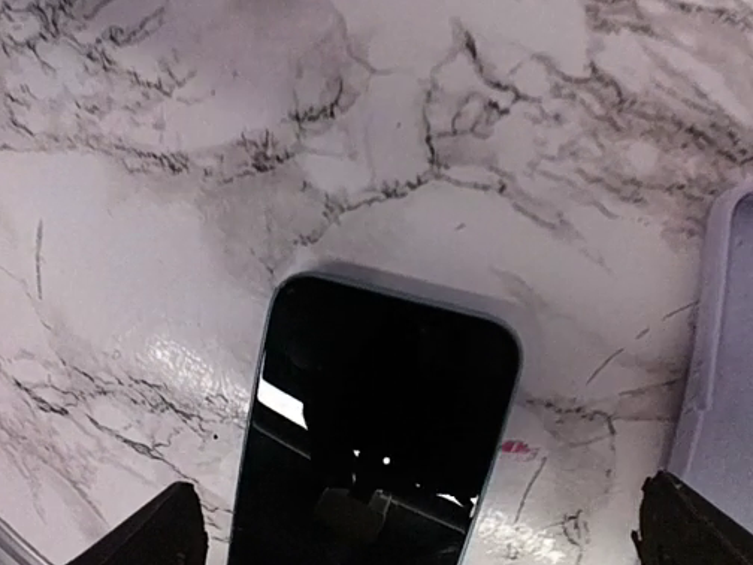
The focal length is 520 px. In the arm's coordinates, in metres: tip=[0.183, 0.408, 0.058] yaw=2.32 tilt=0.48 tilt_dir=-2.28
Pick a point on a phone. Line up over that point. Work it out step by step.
Phone: at (386, 387)
Where the gripper would land: (431, 444)
Error right in the picture ≈ -0.012 m
Error up in the picture ≈ 0.017 m
Picture right, in the arm's axes = (cos(yaw), sin(yaw)) = (cos(2.32), sin(2.32)) = (-0.681, 0.732)
Picture up, in the arm's axes = (-sin(yaw), cos(yaw)) = (-0.732, -0.681)
Move = error right · picture right + error up · picture up = -0.012 · (-0.681, 0.732) + 0.017 · (-0.732, -0.681) = (-0.004, -0.020) m
Target = tip + move = (0.183, 0.408) + (-0.004, -0.020) = (0.179, 0.388) m
Length of the move = √((-0.004)² + (-0.020)²) = 0.02040 m
Lined up before moving (within 0.02 m)? 0.02040 ≥ 0.02, so no
